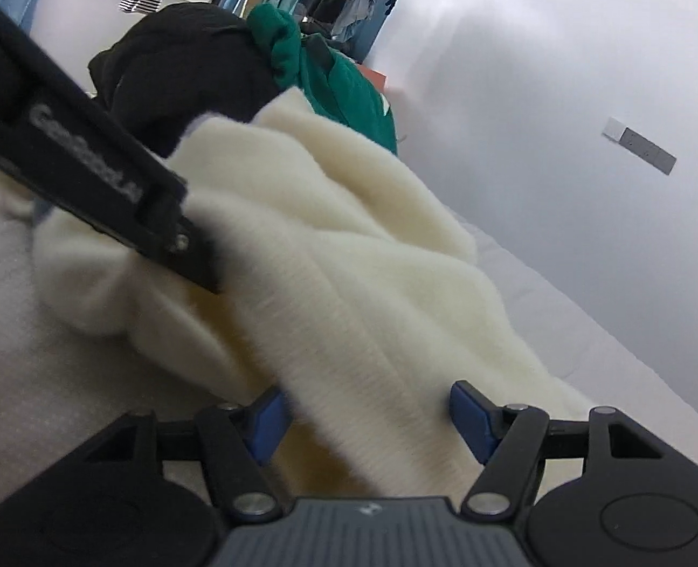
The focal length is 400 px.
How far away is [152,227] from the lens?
110 millimetres

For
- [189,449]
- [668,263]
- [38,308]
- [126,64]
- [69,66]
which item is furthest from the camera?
[69,66]

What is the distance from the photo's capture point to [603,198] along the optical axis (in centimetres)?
142.7

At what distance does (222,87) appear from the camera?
51.1 centimetres

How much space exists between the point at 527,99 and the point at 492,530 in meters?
1.989

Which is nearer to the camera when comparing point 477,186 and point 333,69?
point 333,69

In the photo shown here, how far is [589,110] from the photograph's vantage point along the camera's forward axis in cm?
142.6

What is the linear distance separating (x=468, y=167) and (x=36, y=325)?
192.2 centimetres

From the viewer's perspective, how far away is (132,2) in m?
1.320

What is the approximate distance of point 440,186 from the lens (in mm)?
1966

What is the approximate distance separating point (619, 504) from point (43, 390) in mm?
252

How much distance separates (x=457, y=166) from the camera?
74.74 inches

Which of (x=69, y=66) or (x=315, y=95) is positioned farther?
(x=69, y=66)

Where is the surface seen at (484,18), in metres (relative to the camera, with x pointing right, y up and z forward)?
(0.688, 1.414, 1.706)

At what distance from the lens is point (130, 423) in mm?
81

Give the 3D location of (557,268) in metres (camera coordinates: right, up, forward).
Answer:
(0.903, 0.073, 1.584)

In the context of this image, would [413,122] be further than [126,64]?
Yes

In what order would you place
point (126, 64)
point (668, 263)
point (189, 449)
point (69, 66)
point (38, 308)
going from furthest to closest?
point (69, 66) → point (668, 263) → point (126, 64) → point (38, 308) → point (189, 449)

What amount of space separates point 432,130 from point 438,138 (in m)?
0.065

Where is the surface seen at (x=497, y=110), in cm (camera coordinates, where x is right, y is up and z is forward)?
(70.7, 84.9, 173.1)

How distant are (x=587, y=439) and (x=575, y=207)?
5.715 ft

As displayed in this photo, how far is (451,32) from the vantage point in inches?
72.78

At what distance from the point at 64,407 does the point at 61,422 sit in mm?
10
